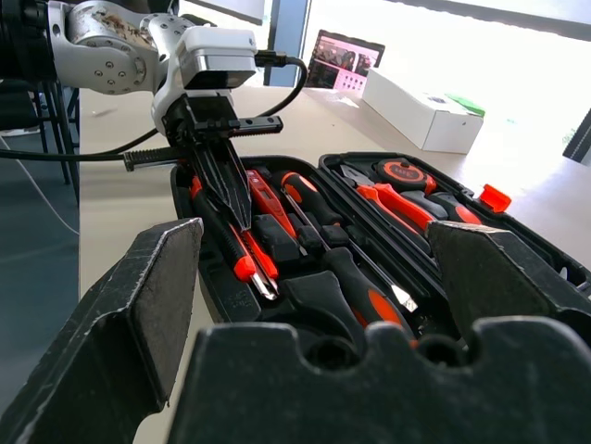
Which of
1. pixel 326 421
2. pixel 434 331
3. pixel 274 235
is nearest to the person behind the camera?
pixel 326 421

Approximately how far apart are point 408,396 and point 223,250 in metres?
0.21

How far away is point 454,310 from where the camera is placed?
90 mm

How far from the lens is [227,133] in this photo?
10.43 inches

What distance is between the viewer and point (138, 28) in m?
0.27

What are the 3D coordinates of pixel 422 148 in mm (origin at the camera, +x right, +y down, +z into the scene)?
(187, -108, 540)

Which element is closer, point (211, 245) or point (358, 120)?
point (211, 245)

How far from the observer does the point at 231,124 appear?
26.0 centimetres

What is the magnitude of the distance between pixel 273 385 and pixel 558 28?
891 millimetres

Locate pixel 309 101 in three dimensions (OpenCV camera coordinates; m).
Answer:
(0.026, -0.222, 0.672)

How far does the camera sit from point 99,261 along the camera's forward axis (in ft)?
0.78

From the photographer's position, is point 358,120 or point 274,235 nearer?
point 274,235

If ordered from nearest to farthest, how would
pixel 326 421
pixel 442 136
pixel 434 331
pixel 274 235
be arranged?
pixel 326 421
pixel 434 331
pixel 274 235
pixel 442 136

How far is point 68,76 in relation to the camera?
0.27 metres

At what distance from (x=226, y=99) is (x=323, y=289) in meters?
0.15

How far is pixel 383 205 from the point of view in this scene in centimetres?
33.2

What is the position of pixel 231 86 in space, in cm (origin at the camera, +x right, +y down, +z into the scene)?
(-4.6, -9.6, 25.7)

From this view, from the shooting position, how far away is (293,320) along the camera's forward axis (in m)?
0.22

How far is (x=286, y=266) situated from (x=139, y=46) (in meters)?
0.19

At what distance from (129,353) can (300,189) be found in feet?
0.90

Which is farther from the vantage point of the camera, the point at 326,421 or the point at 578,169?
the point at 578,169

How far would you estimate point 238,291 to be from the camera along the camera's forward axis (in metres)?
0.22

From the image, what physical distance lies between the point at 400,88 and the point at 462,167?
17.0 cm
